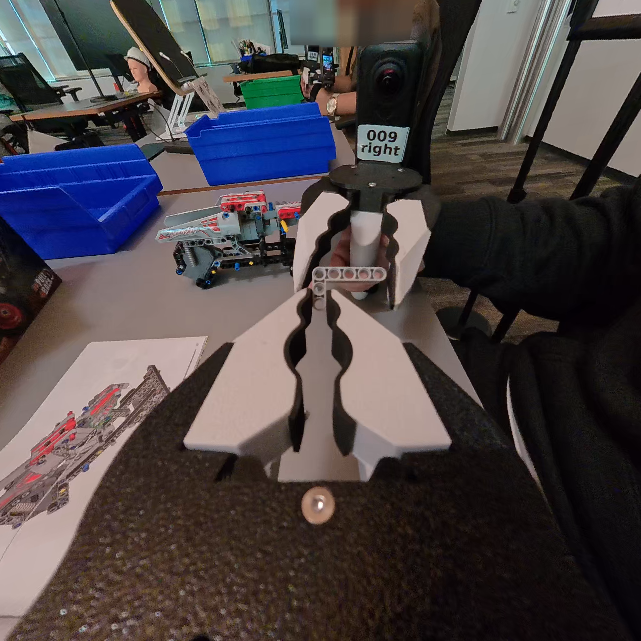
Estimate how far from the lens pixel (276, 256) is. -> ~32.7 centimetres
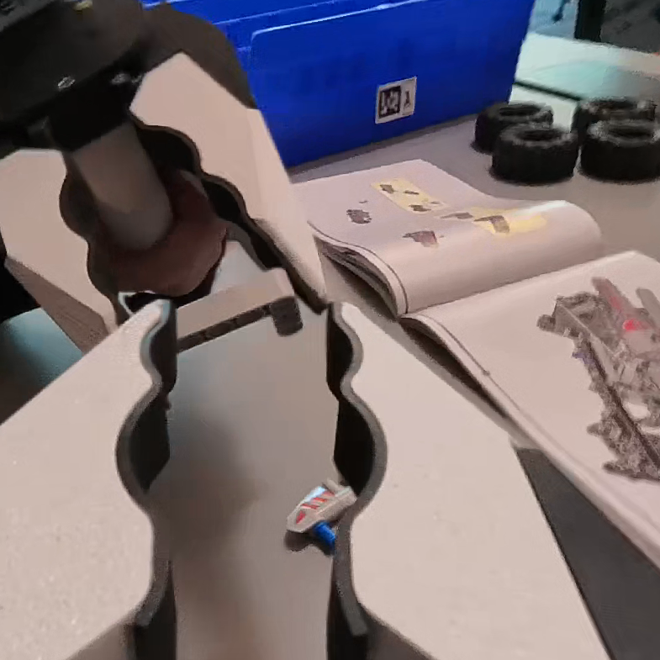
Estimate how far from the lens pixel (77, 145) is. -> ~22.1 centimetres
